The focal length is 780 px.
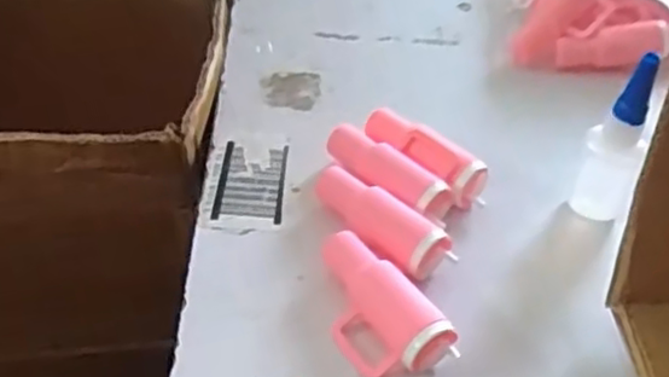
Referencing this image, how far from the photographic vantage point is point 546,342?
1.299 ft

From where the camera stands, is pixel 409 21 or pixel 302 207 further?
pixel 409 21

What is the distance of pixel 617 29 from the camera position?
1.831 ft

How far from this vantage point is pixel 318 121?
0.52 metres

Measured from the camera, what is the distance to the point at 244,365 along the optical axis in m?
0.38

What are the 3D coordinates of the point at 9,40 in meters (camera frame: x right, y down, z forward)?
(-0.399, -0.181, 0.980)

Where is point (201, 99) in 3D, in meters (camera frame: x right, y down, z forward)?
(-0.084, -0.056, 0.497)

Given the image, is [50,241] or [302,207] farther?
[50,241]

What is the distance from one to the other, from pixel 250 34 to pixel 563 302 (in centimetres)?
30.2

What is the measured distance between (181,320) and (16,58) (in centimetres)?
72.1

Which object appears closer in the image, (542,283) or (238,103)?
(542,283)

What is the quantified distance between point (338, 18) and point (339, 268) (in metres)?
0.26

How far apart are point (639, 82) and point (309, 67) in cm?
23.8

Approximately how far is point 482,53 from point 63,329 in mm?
370

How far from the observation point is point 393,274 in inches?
15.13

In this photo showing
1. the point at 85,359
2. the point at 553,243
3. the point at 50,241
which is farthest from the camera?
the point at 85,359

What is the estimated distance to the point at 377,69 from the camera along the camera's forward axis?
0.56 metres

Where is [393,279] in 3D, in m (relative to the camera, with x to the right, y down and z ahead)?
(0.029, 0.045, 0.383)

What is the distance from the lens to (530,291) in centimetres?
42.1

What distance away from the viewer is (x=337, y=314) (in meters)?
0.40

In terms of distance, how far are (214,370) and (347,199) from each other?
0.12m

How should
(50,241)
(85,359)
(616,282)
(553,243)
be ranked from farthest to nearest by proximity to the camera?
1. (85,359)
2. (50,241)
3. (553,243)
4. (616,282)

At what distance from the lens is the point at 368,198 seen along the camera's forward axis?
0.42 meters
